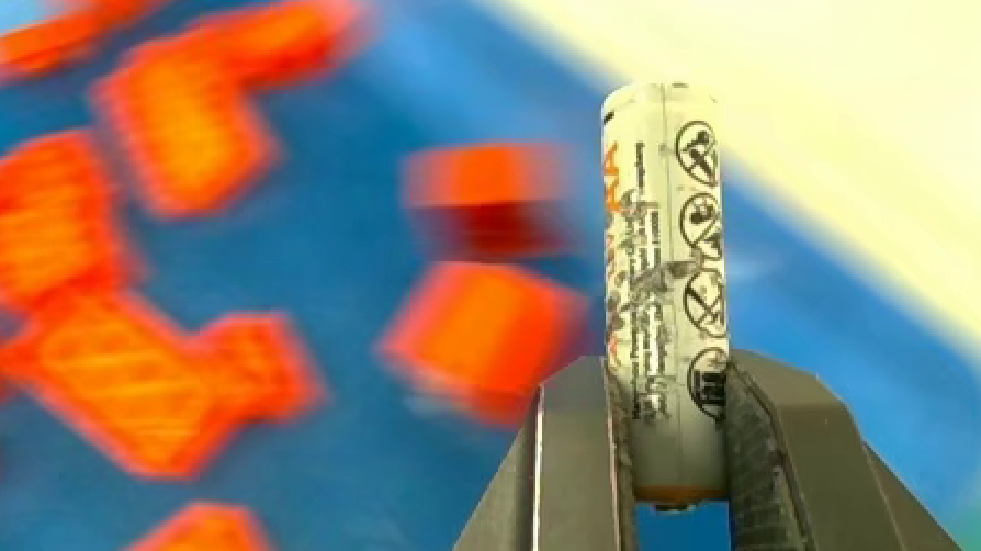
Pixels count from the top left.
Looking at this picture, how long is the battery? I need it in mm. approximately 50 mm
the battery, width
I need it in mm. approximately 13 mm
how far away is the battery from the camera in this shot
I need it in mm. approximately 98 mm
